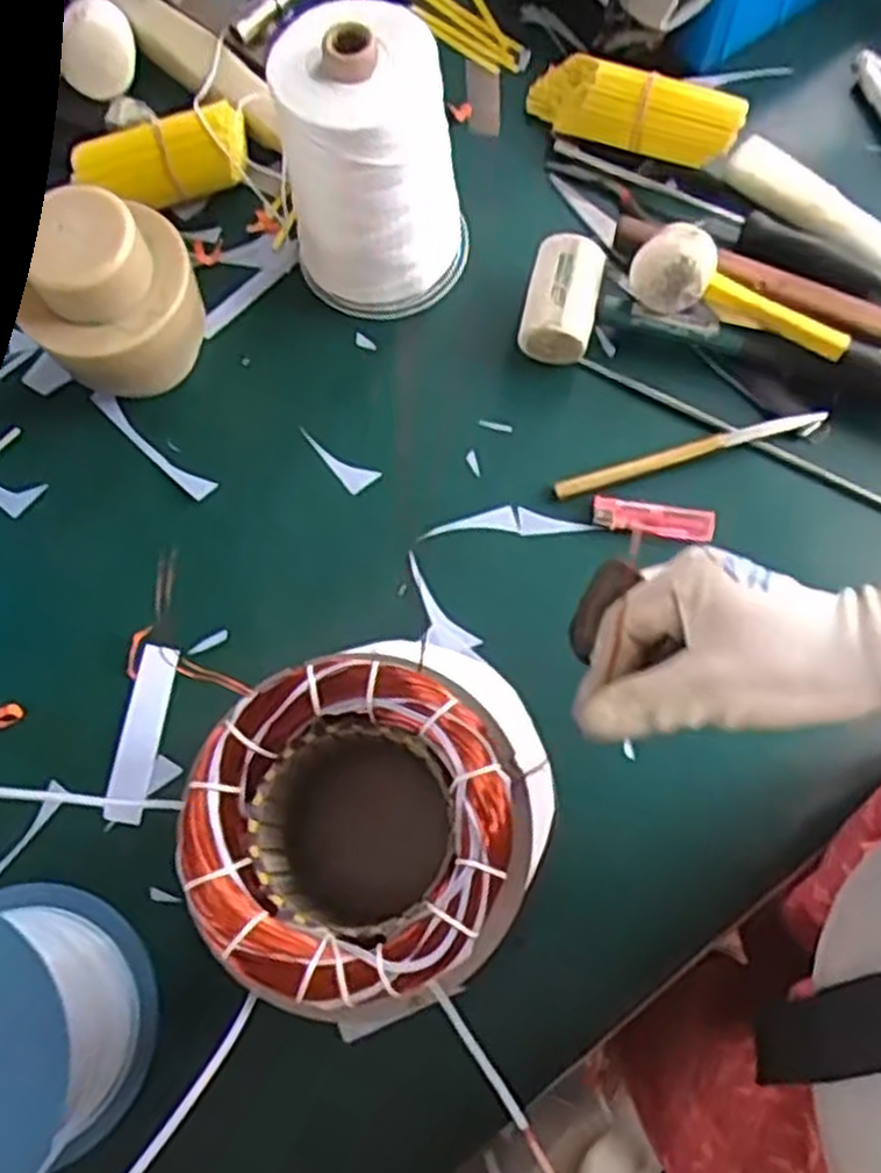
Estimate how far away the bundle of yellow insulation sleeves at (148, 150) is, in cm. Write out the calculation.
Opposite edges: (71, 180), (245, 127)
Physical span across the line of sight ≈ 13.3 cm
Span in pixels = √((245 - 71)² + (180 - 127)²) = 182 px
Focal length ≈ 910 px
Distance = focal length × physical span / span in pixels = 910 × 13.3 / 182 = 66.5 cm
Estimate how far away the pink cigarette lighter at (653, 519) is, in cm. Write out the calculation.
Opposite edges: (591, 511), (715, 528)
Physical span across the line of sight ≈ 8.2 cm
Span in pixels = √((715 - 591)² + (528 - 511)²) = 125 px
Distance = focal length × physical span / span in pixels = 910 × 8.2 / 125 = 59.7 cm
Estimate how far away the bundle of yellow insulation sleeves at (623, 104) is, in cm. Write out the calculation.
Opposite edges: (531, 86), (737, 139)
Physical span across the line of sight ≈ 15.7 cm
Span in pixels = √((737 - 531)² + (139 - 86)²) = 213 px
Distance = focal length × physical span / span in pixels = 910 × 15.7 / 213 = 67.1 cm
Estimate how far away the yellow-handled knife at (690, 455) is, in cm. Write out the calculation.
Opposite edges: (552, 491), (828, 415)
Physical span across the line of sight ≈ 19.0 cm
Span in pixels = √((828 - 552)² + (491 - 415)²) = 286 px
Distance = focal length × physical span / span in pixels = 910 × 19.0 / 286 = 60.5 cm
